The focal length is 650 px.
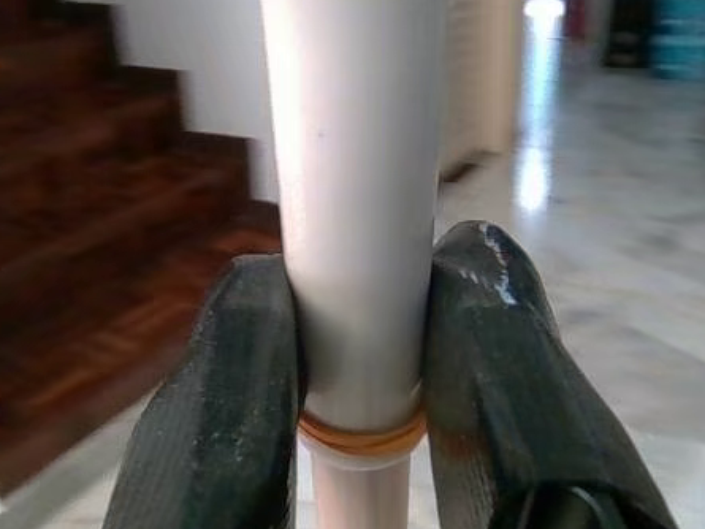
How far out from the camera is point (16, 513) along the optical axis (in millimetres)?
949

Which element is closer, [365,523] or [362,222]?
[362,222]

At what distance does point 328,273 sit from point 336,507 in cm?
5.3

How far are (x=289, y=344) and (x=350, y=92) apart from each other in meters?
0.030

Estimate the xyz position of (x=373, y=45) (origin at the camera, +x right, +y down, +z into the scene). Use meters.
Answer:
(0.002, -0.023, 0.067)

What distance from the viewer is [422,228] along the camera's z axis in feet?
0.269

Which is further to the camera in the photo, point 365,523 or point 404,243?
point 365,523

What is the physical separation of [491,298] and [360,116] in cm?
2.9

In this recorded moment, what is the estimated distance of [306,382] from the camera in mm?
93

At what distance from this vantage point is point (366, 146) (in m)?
0.073

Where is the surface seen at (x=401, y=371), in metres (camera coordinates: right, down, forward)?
(0.007, 0.015, 0.092)

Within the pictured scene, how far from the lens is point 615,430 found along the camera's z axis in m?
0.067

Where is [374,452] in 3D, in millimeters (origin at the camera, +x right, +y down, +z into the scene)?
(3, 28, 99)

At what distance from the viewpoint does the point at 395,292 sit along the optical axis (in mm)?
84

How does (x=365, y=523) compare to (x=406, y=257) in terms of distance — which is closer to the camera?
(x=406, y=257)

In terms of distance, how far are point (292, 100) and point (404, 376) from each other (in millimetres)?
43

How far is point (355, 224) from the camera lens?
7.7cm

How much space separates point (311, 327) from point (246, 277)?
0.036ft

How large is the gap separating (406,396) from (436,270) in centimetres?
1.9

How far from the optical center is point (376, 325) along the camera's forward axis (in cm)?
8.6

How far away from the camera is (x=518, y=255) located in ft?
0.320
